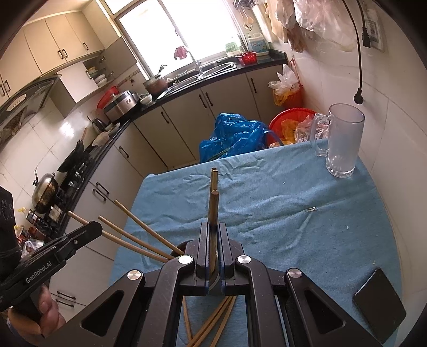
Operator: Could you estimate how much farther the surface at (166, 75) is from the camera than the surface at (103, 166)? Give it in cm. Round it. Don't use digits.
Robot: fifty-three centimetres
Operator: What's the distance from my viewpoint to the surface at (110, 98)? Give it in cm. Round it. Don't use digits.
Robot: one hundred thirty-two centimetres
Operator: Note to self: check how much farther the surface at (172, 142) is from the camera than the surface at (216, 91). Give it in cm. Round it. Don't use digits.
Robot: forty-two centimetres
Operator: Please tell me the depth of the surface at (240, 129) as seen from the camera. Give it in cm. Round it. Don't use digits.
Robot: seventy centimetres
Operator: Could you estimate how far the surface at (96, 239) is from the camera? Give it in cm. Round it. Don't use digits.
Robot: eighty-three centimetres
